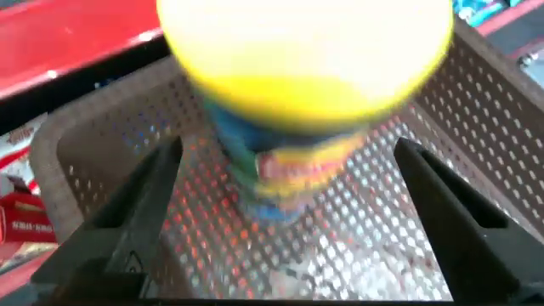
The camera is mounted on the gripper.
Question: The chip can at (307, 76) is how far from the camera? A rough figure will do. Reply in plain English.
Answer: Relative to the camera, the chip can at (307, 76) sits at a depth of 78 millimetres.

Question: The surface at (197, 60) and the surface at (189, 245): which one is nearer to the camera? Reply in plain English.
Answer: Of the surface at (189, 245) and the surface at (197, 60), the one nearer the lens is the surface at (197, 60).

Question: Estimate the true distance between the surface at (189, 245) and the chip can at (307, 76). A rough figure will do. Reply in plain English.
Answer: The 3D distance between the surface at (189, 245) and the chip can at (307, 76) comes to 214 millimetres.

Question: Nearer to camera: the surface at (62, 227), or the surface at (189, 99)? Reply in plain English.
Answer: Of the two, the surface at (62, 227) and the surface at (189, 99), the one nearest the camera is the surface at (62, 227).

